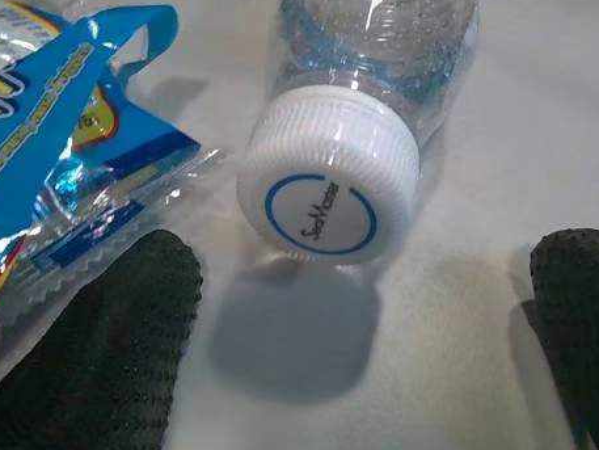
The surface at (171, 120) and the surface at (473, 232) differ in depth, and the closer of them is the surface at (473, 232).
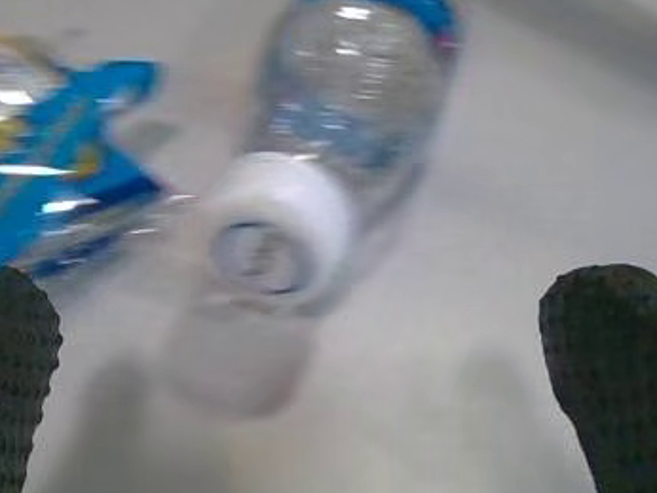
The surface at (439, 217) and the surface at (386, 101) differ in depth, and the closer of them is the surface at (386, 101).
